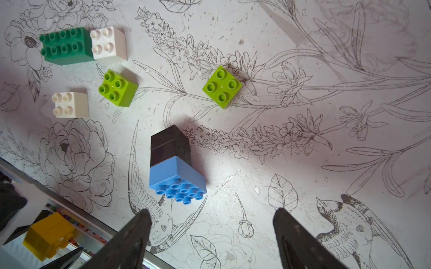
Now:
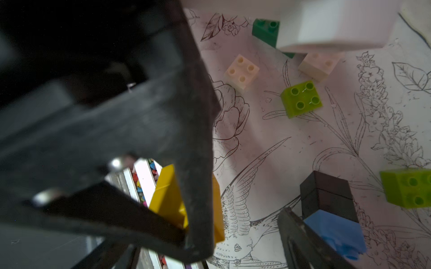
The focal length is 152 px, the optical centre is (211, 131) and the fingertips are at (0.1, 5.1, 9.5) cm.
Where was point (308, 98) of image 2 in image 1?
[114, 86]
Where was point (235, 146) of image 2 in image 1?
[112, 159]
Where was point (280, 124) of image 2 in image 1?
[126, 116]
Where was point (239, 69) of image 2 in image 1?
[62, 104]
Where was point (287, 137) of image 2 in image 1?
[137, 121]
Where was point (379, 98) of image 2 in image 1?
[170, 37]
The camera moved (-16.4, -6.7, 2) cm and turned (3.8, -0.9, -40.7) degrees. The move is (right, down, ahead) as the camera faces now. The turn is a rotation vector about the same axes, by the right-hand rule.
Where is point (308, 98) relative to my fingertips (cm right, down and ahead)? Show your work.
In image 1: (114, 86)
Lens distortion: small
Without the rotation = (114, 86) rotated by (-3.8, 0.9, 40.7) degrees = (167, 47)
Disparity in x = 167 - 308 = -141 px
Pixels from centre = 167 - 211 = -44 px
Depth = (focal length * move right - pixels from centre * move ahead) / disparity = (152 * (-16.4) - (-44) * 2) / (-141) = (-2492.8 - (-88)) / (-141) = -2404.8 / (-141) = 17.1 cm
Right of the camera ≈ 11.0 cm
Down from the camera ≈ -3.4 cm
From the fingertips = (right, down, depth) - fingertips = (11.0, -3.4, 17.1) - (0.1, 5.1, 9.5) = (10.9, -8.5, 7.6) cm
Between the fingers? no
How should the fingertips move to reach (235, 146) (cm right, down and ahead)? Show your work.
In image 1: (112, 159)
Lens distortion: small
Without the rotation = (112, 159) rotated by (-3.8, 0.9, 40.7) degrees = (118, 98)
Disparity in x = 118 - 235 = -117 px
Pixels from centre = 118 - 211 = -93 px
Depth = (focal length * move right - pixels from centre * move ahead) / disparity = (152 * (-16.4) - (-93) * 2) / (-117) = (-2492.8 - (-186)) / (-117) = -2306.8 / (-117) = 19.7 cm
Right of the camera ≈ 3.1 cm
Down from the camera ≈ 1.7 cm
From the fingertips = (right, down, depth) - fingertips = (3.1, 1.7, 19.7) - (0.1, 5.1, 9.5) = (3.0, -3.4, 10.2) cm
Between the fingers? no
